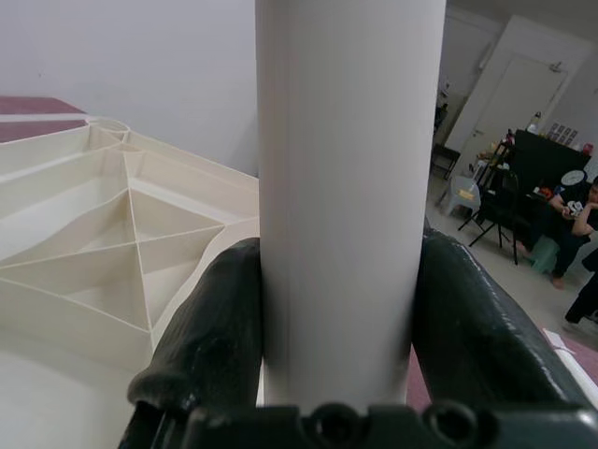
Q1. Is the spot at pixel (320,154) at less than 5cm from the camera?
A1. No.

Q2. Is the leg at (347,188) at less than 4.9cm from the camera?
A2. No.

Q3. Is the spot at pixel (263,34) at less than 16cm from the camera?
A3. Yes.

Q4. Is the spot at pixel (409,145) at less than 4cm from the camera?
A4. No.

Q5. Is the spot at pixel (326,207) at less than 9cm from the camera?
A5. Yes.

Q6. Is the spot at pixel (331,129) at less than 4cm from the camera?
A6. No.

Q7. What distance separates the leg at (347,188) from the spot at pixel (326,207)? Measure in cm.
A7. Approximately 0.5cm.

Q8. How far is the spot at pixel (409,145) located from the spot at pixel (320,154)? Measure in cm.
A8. Approximately 1.6cm.

